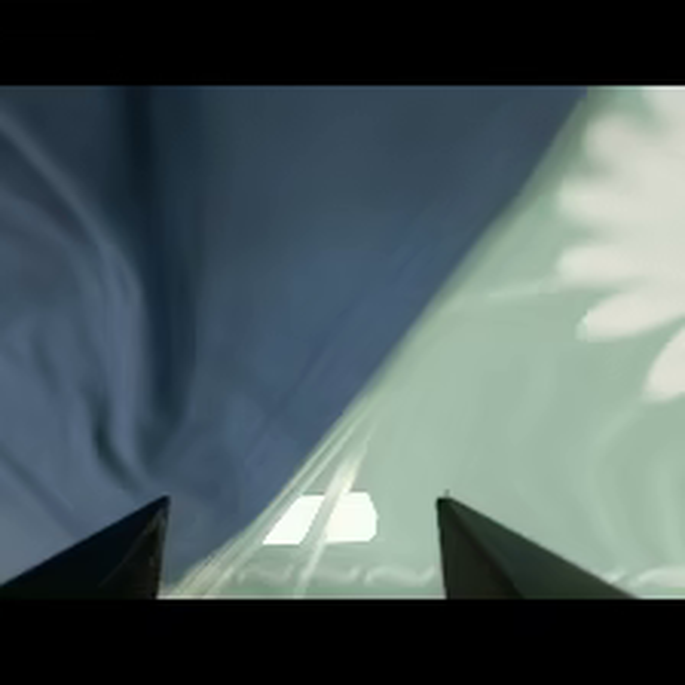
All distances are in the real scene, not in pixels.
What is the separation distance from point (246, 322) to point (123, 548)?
0.145 m

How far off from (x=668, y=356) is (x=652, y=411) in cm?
2.1

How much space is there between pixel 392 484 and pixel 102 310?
0.151 meters

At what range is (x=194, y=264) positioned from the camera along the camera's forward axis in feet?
0.936

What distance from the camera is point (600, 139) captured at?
0.204 metres

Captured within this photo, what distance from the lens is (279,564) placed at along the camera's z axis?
1.136 feet

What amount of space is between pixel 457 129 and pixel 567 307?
6.7 centimetres

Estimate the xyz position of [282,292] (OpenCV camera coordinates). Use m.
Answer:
(-0.006, -0.035, 0.273)

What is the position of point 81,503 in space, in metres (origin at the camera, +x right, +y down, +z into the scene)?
(-0.122, 0.069, 0.395)

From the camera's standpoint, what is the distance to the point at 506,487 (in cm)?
27.1

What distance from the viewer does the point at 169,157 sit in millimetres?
268

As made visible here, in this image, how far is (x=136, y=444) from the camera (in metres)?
0.351

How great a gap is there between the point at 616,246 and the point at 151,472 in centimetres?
23.9

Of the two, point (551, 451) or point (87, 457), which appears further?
point (87, 457)

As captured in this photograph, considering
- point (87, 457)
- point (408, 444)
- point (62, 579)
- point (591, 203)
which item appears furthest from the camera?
point (87, 457)

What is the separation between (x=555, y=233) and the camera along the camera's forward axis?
0.220m

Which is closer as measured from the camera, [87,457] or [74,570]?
[74,570]

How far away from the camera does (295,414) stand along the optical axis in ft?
0.979

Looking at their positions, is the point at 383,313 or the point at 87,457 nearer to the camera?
the point at 383,313

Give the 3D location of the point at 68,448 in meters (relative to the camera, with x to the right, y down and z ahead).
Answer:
(-0.122, 0.036, 0.376)

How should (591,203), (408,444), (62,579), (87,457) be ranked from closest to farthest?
(62,579)
(591,203)
(408,444)
(87,457)

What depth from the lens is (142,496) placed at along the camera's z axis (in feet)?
1.207
